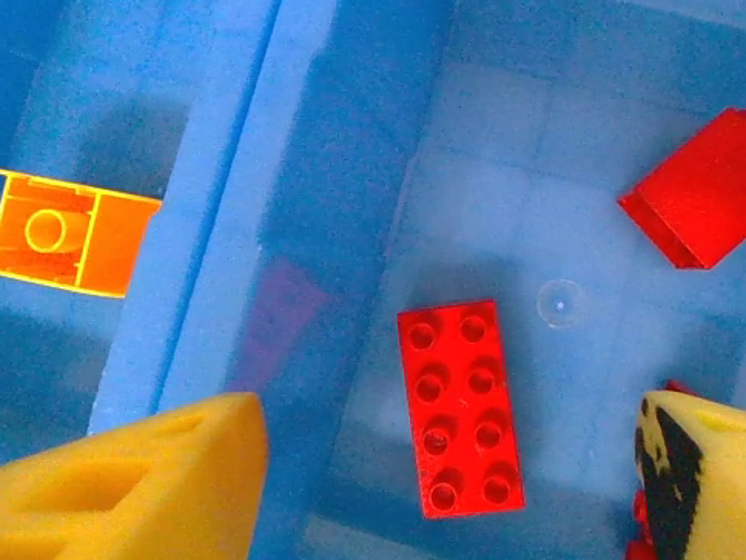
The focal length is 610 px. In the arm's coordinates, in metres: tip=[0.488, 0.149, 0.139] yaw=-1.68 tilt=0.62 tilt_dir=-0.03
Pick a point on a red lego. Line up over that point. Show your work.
Red lego: at (466, 449)
Spot straight below the gripper: (467, 357)
Offset right in the image: about -0.001 m
Offset up in the image: about -0.028 m
Image right, in the arm's axes = (cos(yaw), sin(yaw)) = (cos(-1.68), sin(-1.68)) = (-0.109, -0.994)
Image up, in the arm's axes = (-sin(yaw), cos(yaw)) = (0.994, -0.109)
Move = offset right * image right + offset up * image up = -0.001 * (-0.109, -0.994) + (-0.028) * (0.994, -0.109) = (-0.028, 0.004) m
Goal = tip + move = (0.488, 0.149) + (-0.028, 0.004) = (0.460, 0.153) m
Length of the move = sqrt((-0.028)^2 + 0.004^2) = 0.028 m
Already lined up (within 0.02 m)? 0.028 >= 0.02, so no
